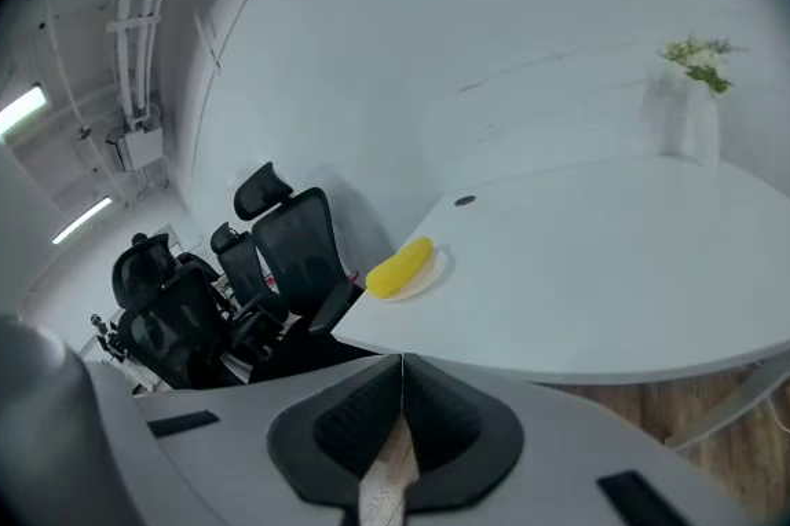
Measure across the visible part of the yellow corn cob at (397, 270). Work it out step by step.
Physical span ≈ 14.9 cm
Edges: (369, 291), (433, 245)
Span in the image = √((433 - 369)² + (291 - 245)²) = 79 px
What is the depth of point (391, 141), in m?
0.745
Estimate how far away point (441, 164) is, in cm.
71.3
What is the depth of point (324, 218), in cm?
92.2
